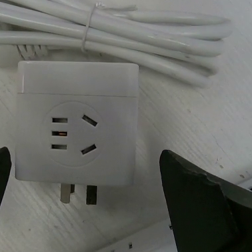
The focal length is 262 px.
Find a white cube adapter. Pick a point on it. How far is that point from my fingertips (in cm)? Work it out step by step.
Where the fingertips would meet: pixel (84, 155), depth ≈ 14.9 cm
White cube adapter: pixel (75, 125), depth ≈ 12.3 cm
Forward = object depth - fingertip depth = 12.3 - 14.9 = -2.6 cm
Right of the fingertips ≈ -0.3 cm
Down from the fingertips ≈ -1.7 cm
Total distance = √(forward² + right² + down²) = √((-2.6)² + (-0.3)² + (-1.7)²) = 3.1 cm
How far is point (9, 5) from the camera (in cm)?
14.1
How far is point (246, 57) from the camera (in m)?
0.17
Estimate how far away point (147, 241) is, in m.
0.17
